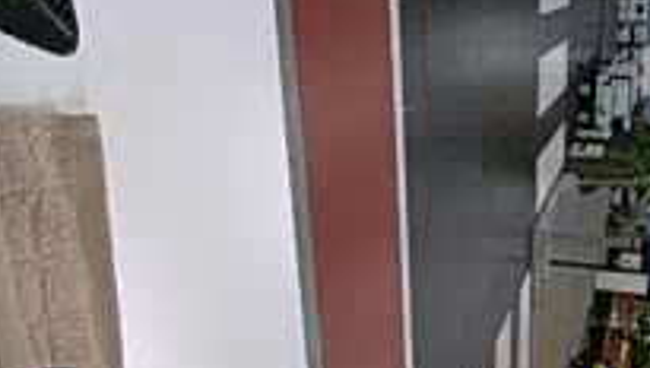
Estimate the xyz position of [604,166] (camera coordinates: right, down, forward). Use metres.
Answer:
(3.438, -0.213, 8.366)

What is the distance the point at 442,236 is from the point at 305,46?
1.885 metres

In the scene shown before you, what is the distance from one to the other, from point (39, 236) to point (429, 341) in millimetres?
3529

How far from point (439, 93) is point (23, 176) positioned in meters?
3.391

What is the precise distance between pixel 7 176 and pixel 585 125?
963.7 cm

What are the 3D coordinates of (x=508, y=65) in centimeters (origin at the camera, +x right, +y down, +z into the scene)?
(137.3, -88.4, 511.7)

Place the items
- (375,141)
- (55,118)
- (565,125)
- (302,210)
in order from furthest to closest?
(565,125) → (375,141) → (302,210) → (55,118)

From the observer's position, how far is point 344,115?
2503 millimetres

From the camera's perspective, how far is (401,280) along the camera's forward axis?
319.2cm

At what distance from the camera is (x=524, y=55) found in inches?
224.45

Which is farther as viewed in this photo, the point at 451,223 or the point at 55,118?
the point at 451,223

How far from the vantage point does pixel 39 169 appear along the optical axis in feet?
0.921

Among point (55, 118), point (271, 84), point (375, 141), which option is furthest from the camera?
point (375, 141)

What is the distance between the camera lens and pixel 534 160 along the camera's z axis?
6455mm

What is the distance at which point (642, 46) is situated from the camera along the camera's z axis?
13.260 meters

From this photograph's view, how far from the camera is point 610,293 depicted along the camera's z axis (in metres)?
12.389

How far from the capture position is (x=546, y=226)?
698.7 centimetres

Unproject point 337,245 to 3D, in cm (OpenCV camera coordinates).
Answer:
(4.8, 22.6, 249.9)

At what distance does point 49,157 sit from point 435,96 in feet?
10.941

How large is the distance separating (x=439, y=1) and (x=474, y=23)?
2.489ft

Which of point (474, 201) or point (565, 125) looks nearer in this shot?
point (474, 201)

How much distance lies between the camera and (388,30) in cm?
285.5

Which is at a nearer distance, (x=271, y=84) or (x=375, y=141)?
(x=271, y=84)
